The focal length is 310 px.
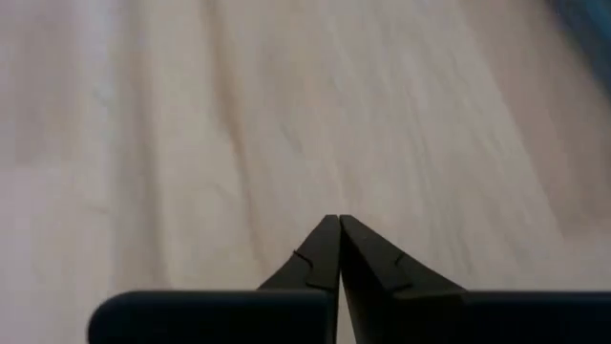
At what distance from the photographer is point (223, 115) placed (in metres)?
0.169

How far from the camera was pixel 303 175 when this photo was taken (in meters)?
0.156

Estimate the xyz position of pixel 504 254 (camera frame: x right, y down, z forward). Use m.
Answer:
(0.090, 0.037, 0.139)

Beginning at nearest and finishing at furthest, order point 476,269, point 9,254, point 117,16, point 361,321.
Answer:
point 361,321 < point 476,269 < point 9,254 < point 117,16

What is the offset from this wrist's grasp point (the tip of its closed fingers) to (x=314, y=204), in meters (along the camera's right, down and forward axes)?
(-0.007, -0.003, 0.043)

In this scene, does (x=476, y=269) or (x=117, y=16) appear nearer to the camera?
(x=476, y=269)

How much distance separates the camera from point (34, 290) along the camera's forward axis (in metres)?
0.153

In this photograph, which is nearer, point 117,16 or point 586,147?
point 586,147

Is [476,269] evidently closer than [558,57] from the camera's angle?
Yes

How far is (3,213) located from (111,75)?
9.4 cm

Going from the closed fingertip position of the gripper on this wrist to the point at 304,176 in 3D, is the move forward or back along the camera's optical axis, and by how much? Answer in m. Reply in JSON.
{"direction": "forward", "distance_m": 0.047}

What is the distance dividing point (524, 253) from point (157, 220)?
0.176m

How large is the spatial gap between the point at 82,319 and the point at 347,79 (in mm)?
179

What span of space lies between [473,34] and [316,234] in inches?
5.99

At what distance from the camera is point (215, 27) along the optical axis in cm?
18.4

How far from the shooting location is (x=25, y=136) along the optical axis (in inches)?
6.92

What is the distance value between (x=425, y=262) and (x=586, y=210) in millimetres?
78

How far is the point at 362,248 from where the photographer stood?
0.077 m

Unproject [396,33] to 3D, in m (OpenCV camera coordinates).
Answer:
(0.051, -0.078, 0.173)

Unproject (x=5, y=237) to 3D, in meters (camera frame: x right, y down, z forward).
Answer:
(-0.159, 0.034, 0.161)

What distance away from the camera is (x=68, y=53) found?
188 millimetres

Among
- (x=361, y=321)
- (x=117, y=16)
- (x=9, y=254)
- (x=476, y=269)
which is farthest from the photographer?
(x=117, y=16)

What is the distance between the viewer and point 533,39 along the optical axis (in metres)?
0.165

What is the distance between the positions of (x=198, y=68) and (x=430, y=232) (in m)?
0.153

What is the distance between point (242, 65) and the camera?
0.576ft

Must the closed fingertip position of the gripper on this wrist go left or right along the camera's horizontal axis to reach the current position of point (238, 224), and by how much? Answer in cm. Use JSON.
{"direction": "left", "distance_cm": 4.4}

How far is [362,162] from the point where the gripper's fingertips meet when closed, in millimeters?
55
